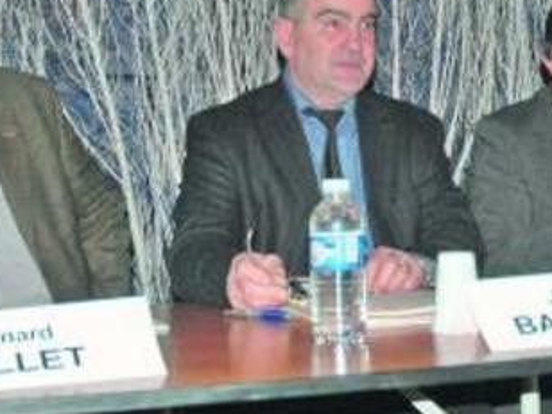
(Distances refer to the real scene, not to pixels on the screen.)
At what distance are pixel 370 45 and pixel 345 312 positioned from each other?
1.05 m

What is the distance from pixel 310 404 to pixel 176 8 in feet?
5.30

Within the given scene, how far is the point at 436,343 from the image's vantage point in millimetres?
1783

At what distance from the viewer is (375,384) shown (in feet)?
5.15

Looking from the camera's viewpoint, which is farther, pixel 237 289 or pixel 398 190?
pixel 398 190

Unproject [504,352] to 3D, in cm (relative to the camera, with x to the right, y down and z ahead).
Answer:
(30, 19, 168)

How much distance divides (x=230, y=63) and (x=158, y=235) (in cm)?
53

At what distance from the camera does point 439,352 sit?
1.70 m

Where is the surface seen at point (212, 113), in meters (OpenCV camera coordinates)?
(-0.14, -0.20, 2.78)

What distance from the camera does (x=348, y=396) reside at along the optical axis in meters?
2.35

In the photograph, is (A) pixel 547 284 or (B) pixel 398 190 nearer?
(A) pixel 547 284

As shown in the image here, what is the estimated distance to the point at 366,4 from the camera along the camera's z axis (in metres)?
2.81

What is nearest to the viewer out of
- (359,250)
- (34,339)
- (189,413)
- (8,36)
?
(34,339)

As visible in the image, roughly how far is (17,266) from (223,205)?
44cm

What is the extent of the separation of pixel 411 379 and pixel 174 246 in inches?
43.4

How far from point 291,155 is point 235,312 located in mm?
576

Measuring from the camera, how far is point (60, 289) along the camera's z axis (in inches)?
103

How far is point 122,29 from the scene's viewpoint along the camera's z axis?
3599 mm

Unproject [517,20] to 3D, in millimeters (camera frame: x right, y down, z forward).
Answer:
(731, -567, 3796)

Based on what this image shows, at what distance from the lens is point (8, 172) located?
2569 millimetres

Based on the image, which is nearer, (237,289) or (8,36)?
(237,289)

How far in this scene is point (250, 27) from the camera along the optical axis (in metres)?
3.65

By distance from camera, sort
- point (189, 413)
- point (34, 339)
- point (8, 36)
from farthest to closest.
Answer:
point (8, 36) > point (189, 413) > point (34, 339)
